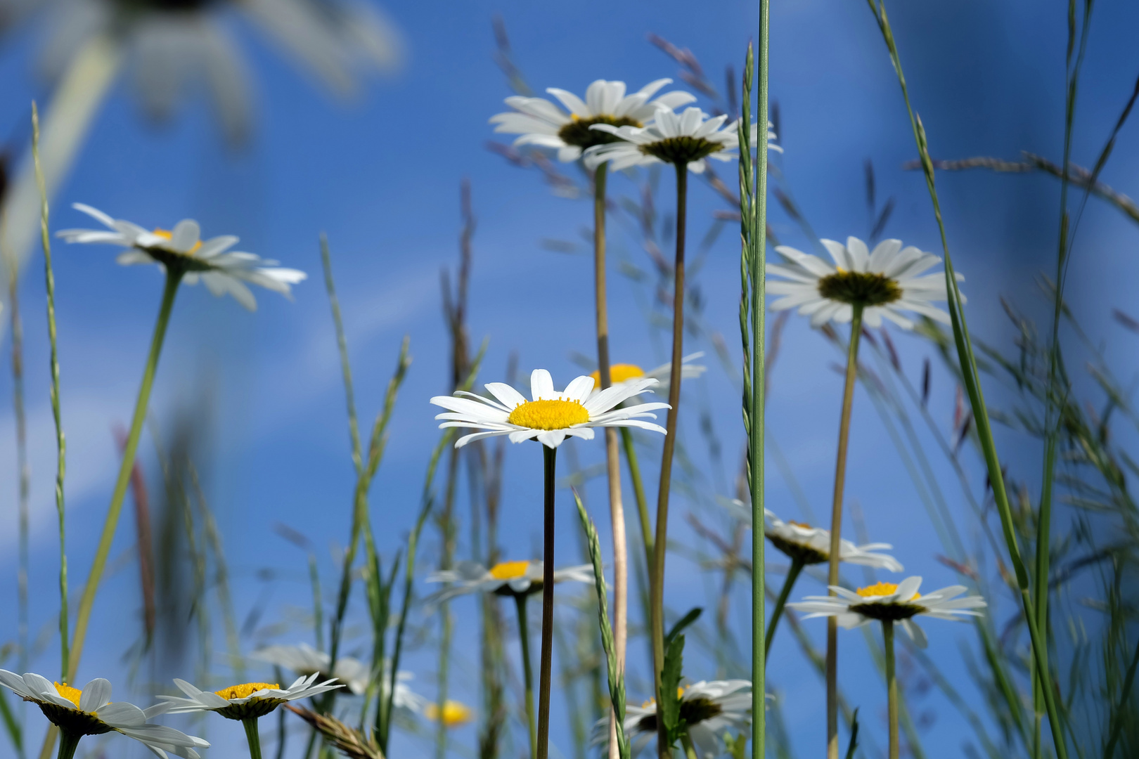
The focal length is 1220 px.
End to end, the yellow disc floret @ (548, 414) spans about 1.4 cm.
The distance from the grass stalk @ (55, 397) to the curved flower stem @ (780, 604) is 15.0 cm.
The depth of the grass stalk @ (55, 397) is 23.0 cm.
